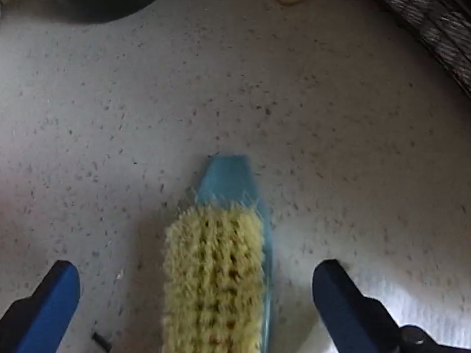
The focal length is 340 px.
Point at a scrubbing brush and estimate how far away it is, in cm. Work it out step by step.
Pixel: (220, 243)
Endpoints: (165, 299), (269, 304)
Size in pixels = √((269 − 165)² + (304 − 299)²) = 104 px
Physical size ≈ 3.3 cm
Depth = focal length × physical size / size in pixels = 340 × 3.3 / 104 = 10.8 cm
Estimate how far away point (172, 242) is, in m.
0.11
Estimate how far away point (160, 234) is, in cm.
13.9
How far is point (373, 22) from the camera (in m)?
0.16
